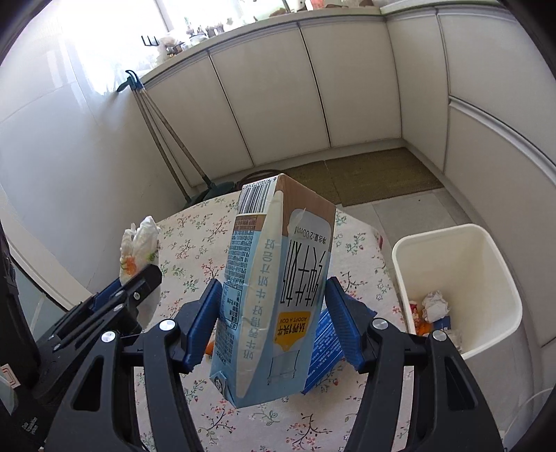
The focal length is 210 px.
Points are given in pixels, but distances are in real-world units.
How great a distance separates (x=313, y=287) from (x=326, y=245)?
23 millimetres

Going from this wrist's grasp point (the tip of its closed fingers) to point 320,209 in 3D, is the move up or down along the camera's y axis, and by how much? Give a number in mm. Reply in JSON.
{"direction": "up", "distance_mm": 47}

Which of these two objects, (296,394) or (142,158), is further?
(142,158)

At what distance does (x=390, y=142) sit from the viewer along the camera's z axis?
969mm

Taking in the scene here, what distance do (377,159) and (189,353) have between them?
3.774ft

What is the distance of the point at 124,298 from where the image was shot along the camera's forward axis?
0.355 feet

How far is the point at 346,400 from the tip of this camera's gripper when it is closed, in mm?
202

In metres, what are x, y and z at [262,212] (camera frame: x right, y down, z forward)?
(-0.005, -0.008, 0.093)

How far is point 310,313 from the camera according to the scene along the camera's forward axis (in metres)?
0.105

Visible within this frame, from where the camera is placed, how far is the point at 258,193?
3.91 inches

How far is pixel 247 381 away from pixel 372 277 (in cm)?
27.3

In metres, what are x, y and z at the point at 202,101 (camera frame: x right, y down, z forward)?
(-0.336, -0.602, 0.836)

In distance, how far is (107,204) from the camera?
597 mm

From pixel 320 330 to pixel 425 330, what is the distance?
0.377 metres

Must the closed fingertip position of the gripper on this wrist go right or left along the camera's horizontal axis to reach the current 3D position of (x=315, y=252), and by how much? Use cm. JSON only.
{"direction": "right", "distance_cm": 1.9}

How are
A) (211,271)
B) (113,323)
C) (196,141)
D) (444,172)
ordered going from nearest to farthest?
(113,323) < (211,271) < (444,172) < (196,141)

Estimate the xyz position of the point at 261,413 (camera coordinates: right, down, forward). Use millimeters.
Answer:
(-16, 238, 203)

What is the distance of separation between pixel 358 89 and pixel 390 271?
0.877 m

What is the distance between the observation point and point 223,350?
9.0 cm

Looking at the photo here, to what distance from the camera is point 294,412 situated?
0.196 meters

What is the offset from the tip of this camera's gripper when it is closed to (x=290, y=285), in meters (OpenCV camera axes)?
(0.007, -0.011, -0.034)

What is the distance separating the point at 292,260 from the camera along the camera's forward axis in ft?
0.314

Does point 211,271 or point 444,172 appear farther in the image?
point 444,172

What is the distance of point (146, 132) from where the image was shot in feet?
2.715

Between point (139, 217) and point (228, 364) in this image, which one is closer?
point (228, 364)

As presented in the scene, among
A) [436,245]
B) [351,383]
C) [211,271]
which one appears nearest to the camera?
[351,383]

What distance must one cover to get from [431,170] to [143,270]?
1.108 meters
